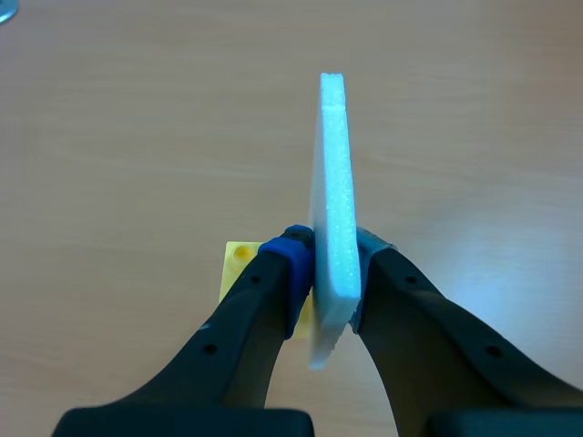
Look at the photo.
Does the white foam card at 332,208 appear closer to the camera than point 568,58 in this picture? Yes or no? Yes.
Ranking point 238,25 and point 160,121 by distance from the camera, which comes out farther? Between point 238,25 and point 160,121, the more distant from the lens is point 238,25.
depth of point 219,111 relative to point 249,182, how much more The depth gap between point 249,182 and the farther point 219,111 is 37 millimeters.
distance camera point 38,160 Point 38,160 lies at roughly 242 millimeters from the camera.
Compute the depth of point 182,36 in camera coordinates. In this image, the depth of point 182,36 is roughly 322 millimeters.
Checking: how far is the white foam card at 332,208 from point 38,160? Between the white foam card at 332,208 and point 38,160, the distance is 244 millimeters.
